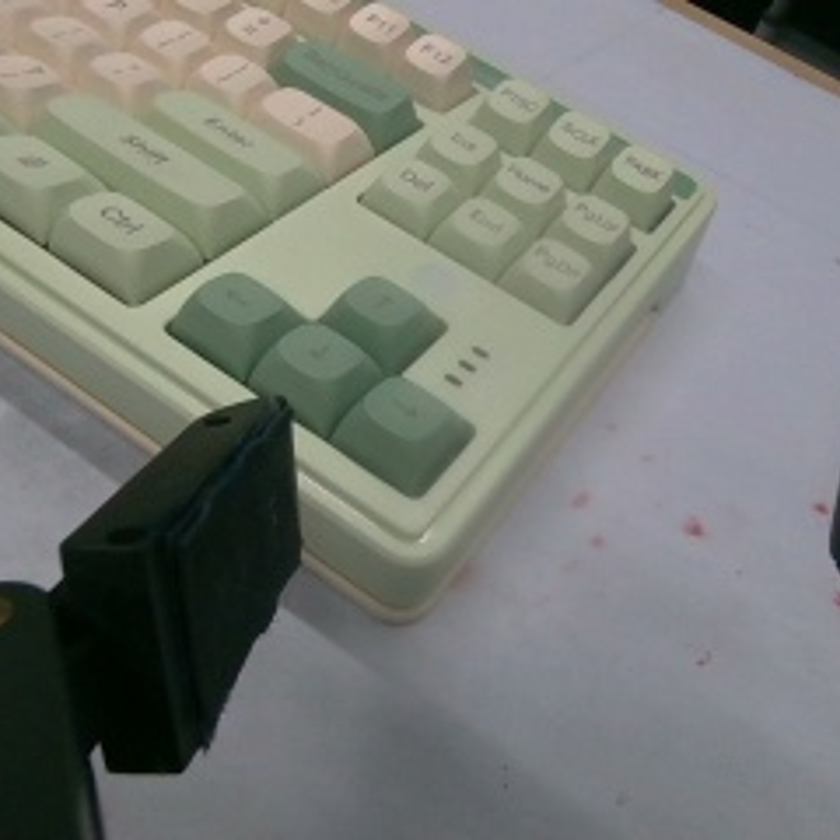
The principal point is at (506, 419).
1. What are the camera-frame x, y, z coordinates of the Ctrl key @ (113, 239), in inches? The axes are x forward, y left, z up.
(5.5, 2.9, 1.3)
